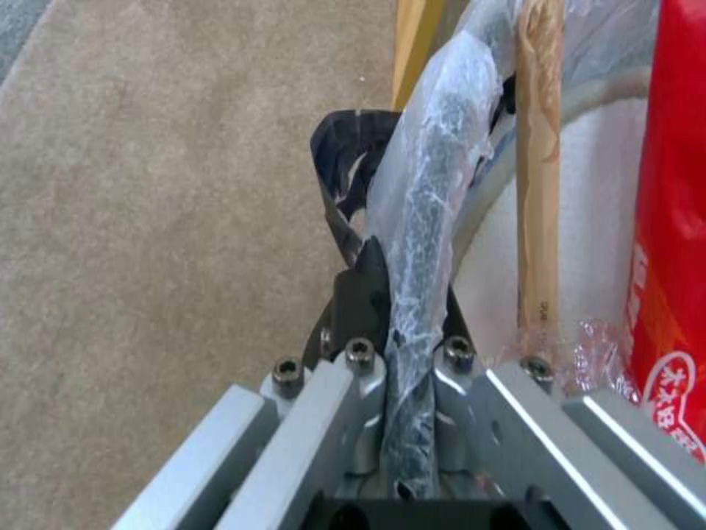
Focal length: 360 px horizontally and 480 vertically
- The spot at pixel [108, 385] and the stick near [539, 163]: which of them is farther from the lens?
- the spot at pixel [108, 385]
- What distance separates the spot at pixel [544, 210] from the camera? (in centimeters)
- 11.8 cm
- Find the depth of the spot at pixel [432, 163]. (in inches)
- 3.7 in
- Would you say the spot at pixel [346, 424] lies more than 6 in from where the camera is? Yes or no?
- no
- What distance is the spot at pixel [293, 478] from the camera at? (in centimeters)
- 6.2 cm
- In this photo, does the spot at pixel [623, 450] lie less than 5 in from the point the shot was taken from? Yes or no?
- yes
